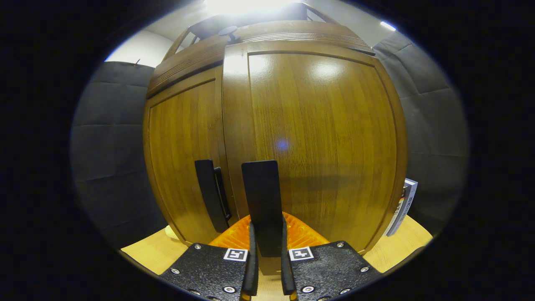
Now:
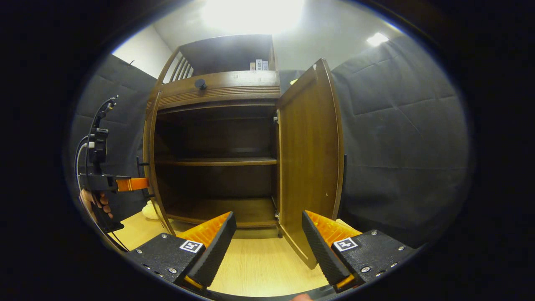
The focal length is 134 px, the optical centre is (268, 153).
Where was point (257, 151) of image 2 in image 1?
hidden
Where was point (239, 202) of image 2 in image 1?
hidden
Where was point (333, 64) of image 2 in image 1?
[371, 38]
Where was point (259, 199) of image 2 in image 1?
hidden
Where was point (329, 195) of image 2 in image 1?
moved
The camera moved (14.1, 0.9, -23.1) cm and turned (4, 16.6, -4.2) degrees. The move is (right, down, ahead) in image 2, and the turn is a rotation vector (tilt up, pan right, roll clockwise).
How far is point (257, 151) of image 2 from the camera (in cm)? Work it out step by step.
Match in image 1: hidden, so can't triangulate
Depth: about 74.2 cm
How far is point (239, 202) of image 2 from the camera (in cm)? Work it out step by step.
Match in image 1: hidden, so can't triangulate
Depth: about 68.2 cm
